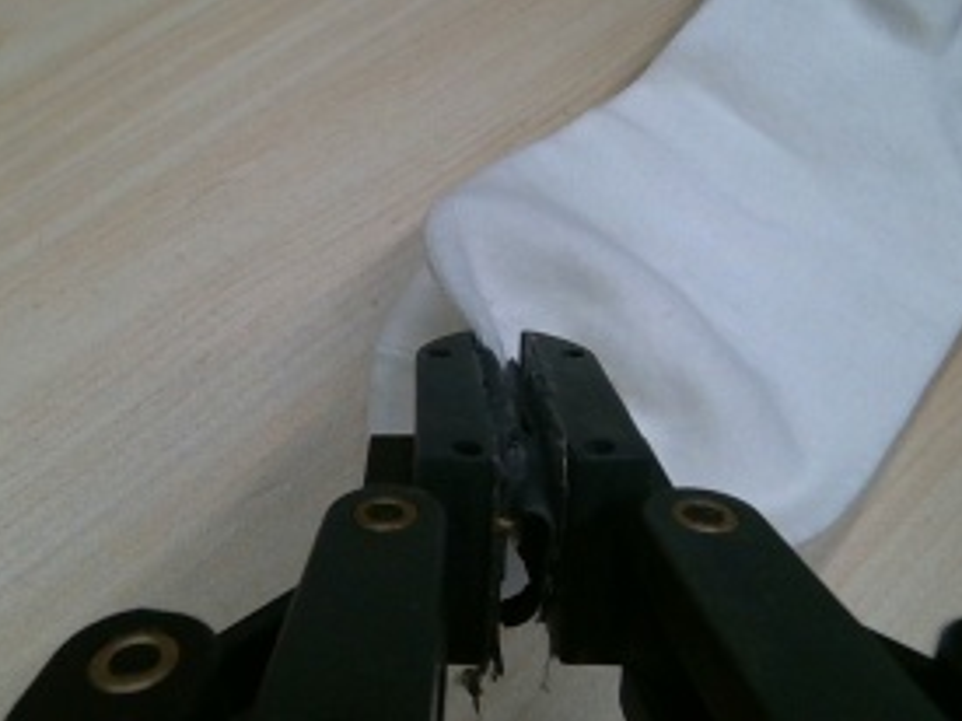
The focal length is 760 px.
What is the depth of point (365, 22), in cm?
17.3
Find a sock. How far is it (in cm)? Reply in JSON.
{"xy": [781, 236], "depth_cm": 16.0}
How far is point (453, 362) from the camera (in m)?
0.098
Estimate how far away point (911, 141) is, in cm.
17.2
